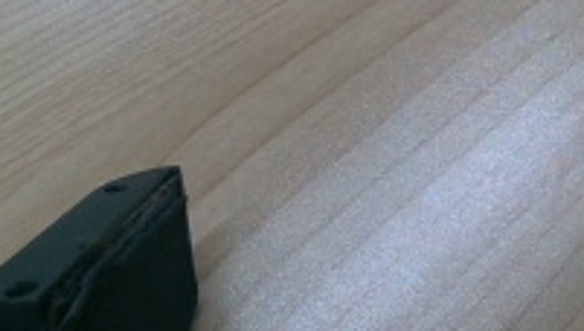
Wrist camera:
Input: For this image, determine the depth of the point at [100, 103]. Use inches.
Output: 5.0 inches
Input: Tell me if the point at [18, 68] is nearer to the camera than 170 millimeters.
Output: Yes
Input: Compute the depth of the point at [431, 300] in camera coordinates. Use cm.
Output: 10.1 centimeters
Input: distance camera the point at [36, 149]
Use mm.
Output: 125 millimeters
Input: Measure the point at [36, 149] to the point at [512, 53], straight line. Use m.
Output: 0.091 meters
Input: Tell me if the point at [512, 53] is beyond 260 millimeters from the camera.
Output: No
